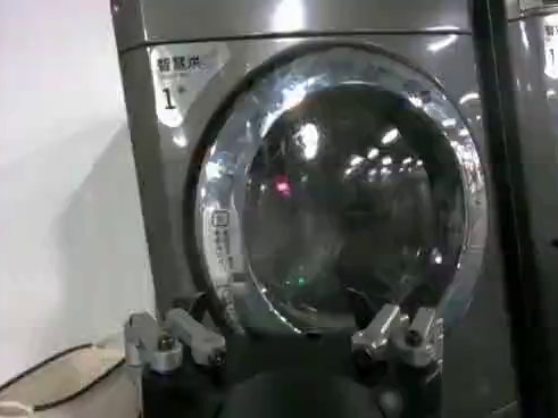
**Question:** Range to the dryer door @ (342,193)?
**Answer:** Its depth is about 0.649 m.

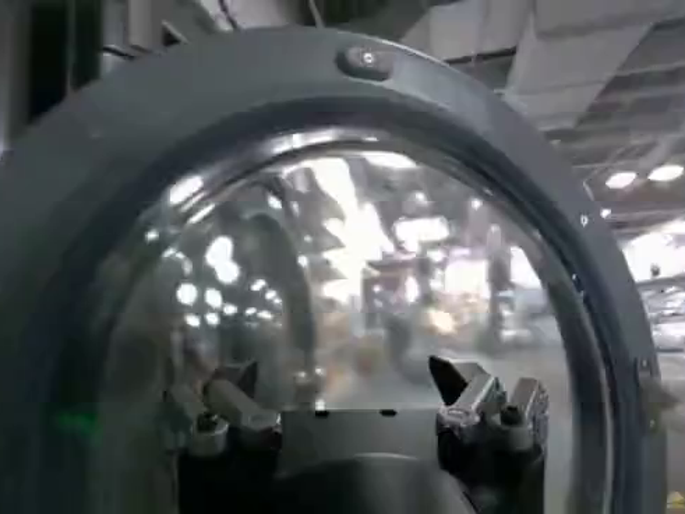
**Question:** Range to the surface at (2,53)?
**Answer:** Its depth is about 0.317 m.

